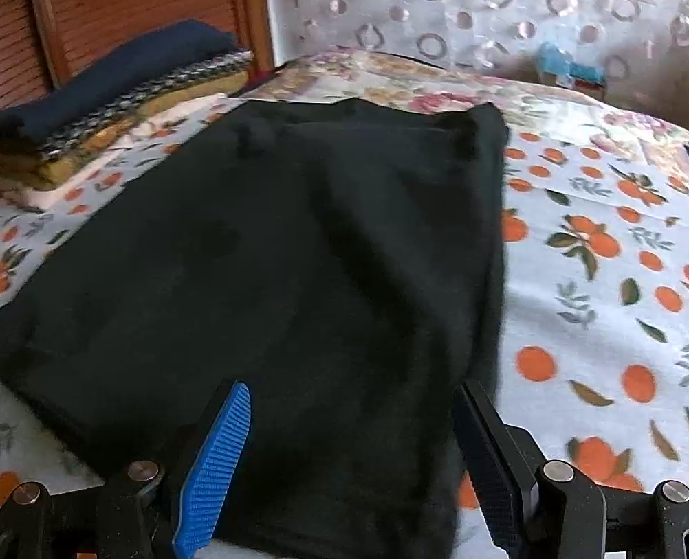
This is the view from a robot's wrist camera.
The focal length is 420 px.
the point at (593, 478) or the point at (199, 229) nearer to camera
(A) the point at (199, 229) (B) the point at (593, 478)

B

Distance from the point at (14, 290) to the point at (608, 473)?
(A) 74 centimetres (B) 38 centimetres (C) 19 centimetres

B

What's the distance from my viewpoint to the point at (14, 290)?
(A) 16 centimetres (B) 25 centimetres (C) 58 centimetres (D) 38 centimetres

B

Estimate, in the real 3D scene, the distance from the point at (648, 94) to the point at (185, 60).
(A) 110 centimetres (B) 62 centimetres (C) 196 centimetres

C

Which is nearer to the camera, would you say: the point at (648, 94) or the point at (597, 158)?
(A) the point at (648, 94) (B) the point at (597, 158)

B

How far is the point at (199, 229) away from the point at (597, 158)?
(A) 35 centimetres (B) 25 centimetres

A

